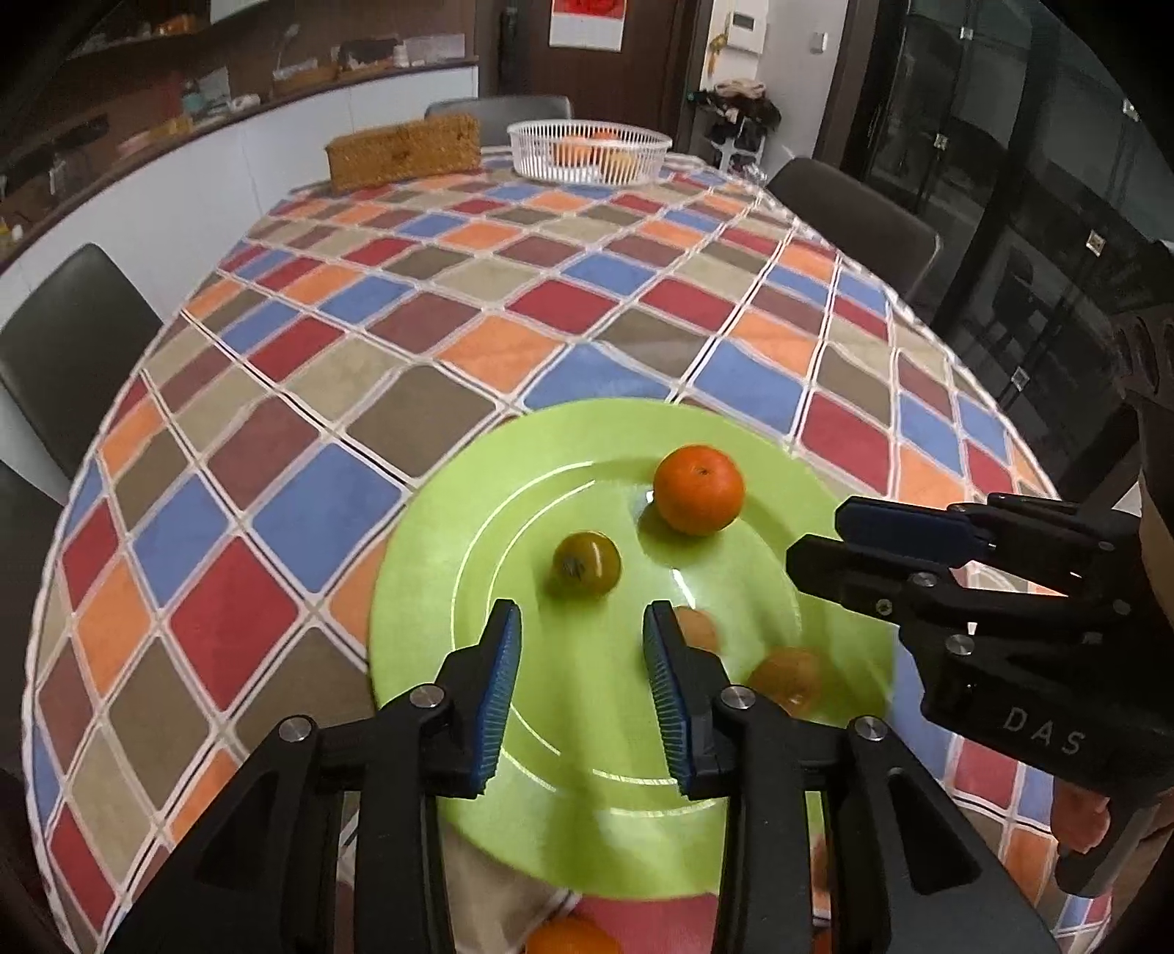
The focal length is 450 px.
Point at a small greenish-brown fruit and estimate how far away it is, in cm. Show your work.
Location: (585, 563)
Opposite edges: (564, 539), (613, 588)
Apparent size = sqrt((613 - 564)^2 + (588 - 539)^2) = 69 px
True size ≈ 2.6 cm
Distance = focal length * true size / apparent size = 450 * 2.6 / 69 = 17.0 cm
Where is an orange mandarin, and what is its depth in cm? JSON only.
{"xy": [697, 486], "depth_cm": 18.3}
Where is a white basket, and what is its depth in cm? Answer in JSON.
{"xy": [591, 150], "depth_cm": 50.1}
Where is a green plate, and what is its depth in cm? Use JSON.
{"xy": [844, 661], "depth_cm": 16.0}
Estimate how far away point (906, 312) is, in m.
0.416
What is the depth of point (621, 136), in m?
0.614
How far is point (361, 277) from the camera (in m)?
0.343
